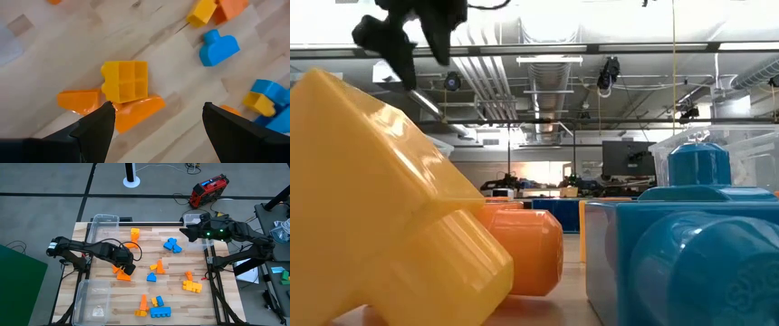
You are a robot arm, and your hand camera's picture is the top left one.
1. Compute the depth of the yellow block near (126, 81) in camera coordinates. Report lengths in cm. No need to be exact. Leave out the unit.
23
2. Could you work out how far sideways the hand has to go to line up with the yellow block near (126, 81)? Report lengths in cm. No need to be exact. Leave out the unit. Use signs: + is right.
-4
